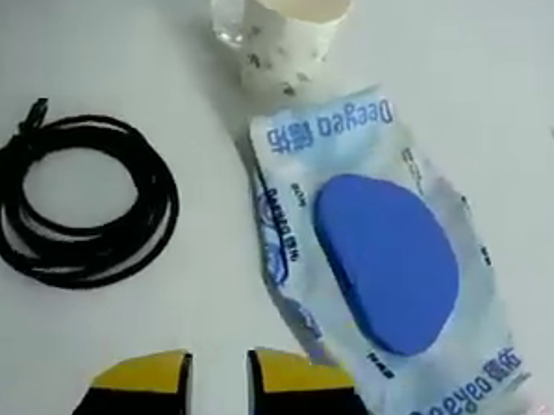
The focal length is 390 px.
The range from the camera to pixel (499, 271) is 9.1 inches.
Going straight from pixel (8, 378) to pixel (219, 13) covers 11.2 inches.
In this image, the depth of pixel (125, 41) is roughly 10.7 inches.
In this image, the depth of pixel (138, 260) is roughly 7.4 inches.
